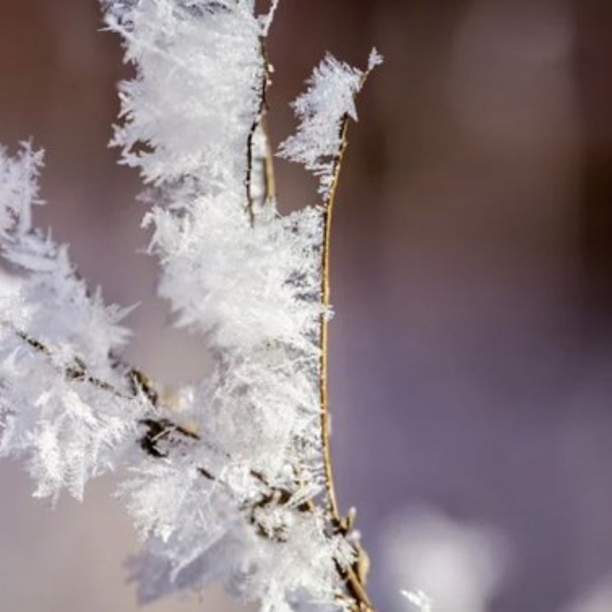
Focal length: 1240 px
Quick one: depth of the dried plant stem at (327, 318)? (Unit: cm)

13.4cm.

